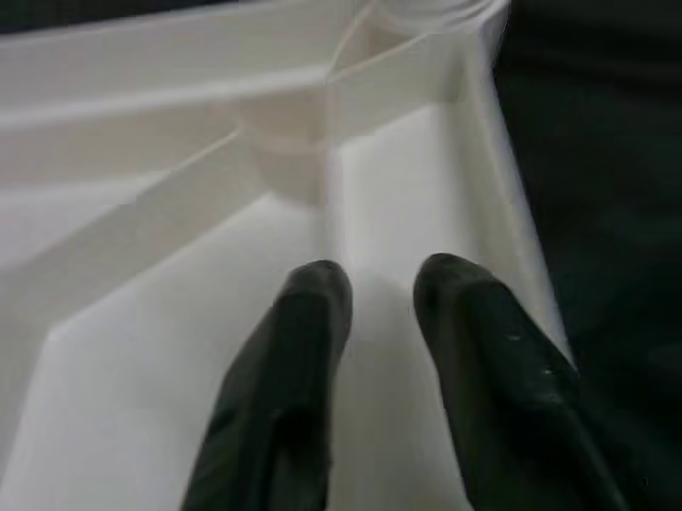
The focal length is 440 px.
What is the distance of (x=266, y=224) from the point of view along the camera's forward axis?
0.533ft

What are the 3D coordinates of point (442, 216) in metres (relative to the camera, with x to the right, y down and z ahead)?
(0.031, -0.013, 0.139)

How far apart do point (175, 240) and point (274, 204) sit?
3.8 centimetres

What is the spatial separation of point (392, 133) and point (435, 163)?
2.1cm

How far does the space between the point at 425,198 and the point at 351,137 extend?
0.037 metres

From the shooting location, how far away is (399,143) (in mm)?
158

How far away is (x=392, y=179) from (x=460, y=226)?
1.19 inches

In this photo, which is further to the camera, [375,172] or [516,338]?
[375,172]

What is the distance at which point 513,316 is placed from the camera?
6.6cm

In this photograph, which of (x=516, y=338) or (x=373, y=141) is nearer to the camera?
(x=516, y=338)

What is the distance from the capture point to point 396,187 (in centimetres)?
14.8

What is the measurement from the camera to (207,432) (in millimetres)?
63

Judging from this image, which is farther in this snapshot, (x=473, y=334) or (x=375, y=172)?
(x=375, y=172)

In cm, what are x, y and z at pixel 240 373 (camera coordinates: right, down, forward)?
(-1.6, 1.7, 6.5)

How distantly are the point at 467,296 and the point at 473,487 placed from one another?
0.029 metres

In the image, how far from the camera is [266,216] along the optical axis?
0.534 feet

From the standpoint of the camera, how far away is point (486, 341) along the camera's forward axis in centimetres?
6.4

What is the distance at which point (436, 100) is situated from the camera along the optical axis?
16.3 centimetres

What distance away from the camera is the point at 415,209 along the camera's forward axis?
0.142m

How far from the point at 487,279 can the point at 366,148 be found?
94 mm

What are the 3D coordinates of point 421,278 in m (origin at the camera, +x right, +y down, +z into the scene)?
(0.016, 0.005, 0.095)
